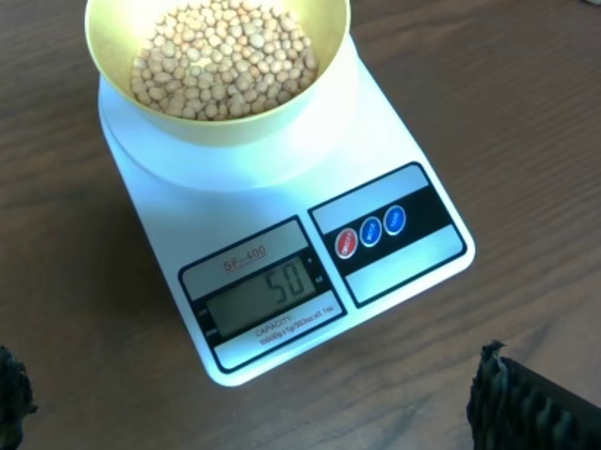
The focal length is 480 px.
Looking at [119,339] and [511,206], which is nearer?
[119,339]

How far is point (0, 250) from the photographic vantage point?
0.244 meters

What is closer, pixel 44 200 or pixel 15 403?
pixel 15 403

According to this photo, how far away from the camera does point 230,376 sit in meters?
0.222

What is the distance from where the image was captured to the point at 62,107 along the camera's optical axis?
0.276 m

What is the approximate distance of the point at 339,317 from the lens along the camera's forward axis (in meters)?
0.237

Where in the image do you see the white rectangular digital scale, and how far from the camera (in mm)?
[345, 151], 258 mm

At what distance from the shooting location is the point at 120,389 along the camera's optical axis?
0.228m

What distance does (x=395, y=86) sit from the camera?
0.303 meters

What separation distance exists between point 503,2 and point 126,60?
26.0 cm

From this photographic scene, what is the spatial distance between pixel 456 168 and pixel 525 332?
97 mm

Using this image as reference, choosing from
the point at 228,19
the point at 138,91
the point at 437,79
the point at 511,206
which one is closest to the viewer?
the point at 138,91

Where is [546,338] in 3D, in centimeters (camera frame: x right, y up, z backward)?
(12.6, -5.9, -25.9)

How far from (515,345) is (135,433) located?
0.644 feet

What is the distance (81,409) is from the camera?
223 millimetres

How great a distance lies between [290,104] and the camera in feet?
0.641

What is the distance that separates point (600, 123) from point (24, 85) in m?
0.358

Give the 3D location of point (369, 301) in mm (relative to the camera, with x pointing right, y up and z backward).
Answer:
(33, -38, -241)
